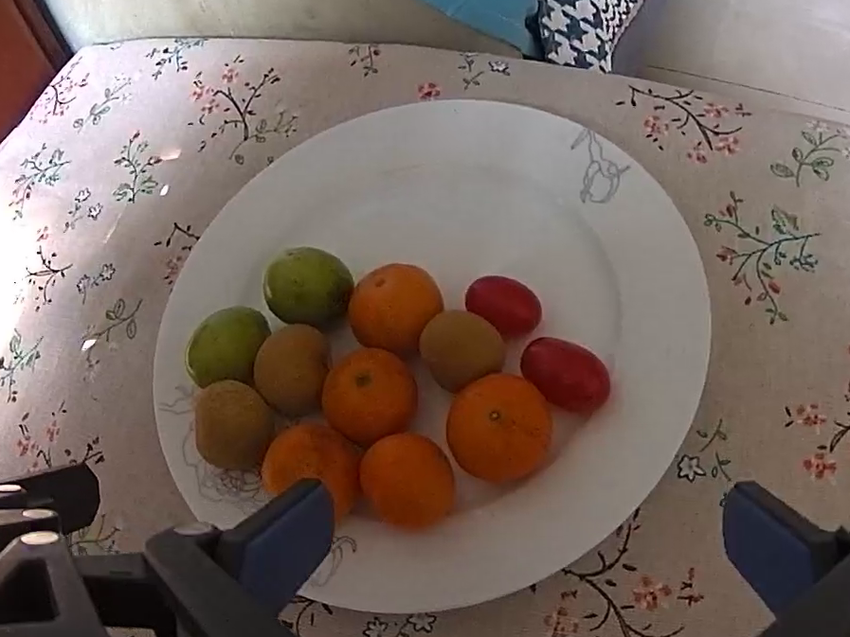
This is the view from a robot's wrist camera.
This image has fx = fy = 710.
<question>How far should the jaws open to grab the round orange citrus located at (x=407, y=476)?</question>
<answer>2.6 cm</answer>
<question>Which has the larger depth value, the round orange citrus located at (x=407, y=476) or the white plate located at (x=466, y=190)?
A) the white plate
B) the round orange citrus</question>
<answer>A</answer>
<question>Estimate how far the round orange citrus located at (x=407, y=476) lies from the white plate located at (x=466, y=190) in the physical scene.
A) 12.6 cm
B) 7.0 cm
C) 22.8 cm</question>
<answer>A</answer>
